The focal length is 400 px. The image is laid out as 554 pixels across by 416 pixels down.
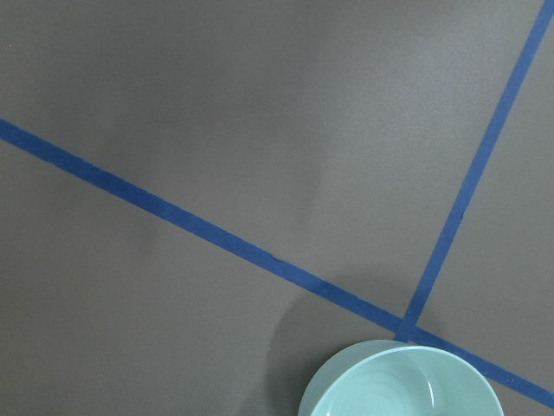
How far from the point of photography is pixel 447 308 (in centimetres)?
26.2

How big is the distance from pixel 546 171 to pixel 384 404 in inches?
7.48

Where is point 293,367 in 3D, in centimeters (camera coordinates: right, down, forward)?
(1.0, 9.7, 24.6)

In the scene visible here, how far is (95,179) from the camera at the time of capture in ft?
0.738

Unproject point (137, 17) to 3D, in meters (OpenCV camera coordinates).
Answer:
(-0.079, -0.108, 0.227)

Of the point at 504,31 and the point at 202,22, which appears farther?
the point at 504,31

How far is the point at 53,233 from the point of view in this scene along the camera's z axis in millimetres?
222

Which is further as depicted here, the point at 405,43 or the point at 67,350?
the point at 405,43

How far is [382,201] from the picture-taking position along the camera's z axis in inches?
9.98

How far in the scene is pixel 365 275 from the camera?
0.252m

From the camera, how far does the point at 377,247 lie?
0.831ft

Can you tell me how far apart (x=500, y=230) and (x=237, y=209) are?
17.6cm

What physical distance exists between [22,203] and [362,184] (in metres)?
0.195

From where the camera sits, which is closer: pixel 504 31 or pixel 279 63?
pixel 279 63

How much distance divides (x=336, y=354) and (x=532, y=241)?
0.156m

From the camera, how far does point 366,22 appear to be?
0.250 m

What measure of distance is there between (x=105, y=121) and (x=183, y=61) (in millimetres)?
56

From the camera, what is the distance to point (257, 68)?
0.239 m

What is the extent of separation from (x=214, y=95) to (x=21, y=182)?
116mm

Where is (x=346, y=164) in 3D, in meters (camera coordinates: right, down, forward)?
(0.043, -0.028, 0.249)

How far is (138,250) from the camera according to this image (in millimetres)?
229
